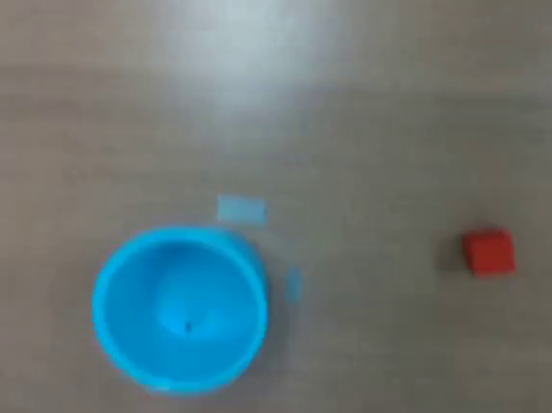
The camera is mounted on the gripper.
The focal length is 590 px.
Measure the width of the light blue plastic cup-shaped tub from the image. 9.9 centimeters.
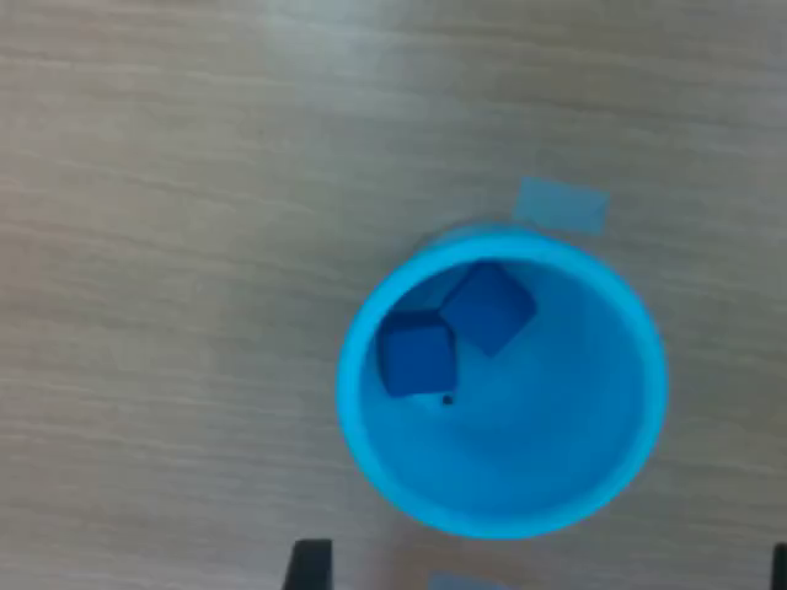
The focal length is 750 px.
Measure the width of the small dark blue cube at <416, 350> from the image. 2.9 centimeters.
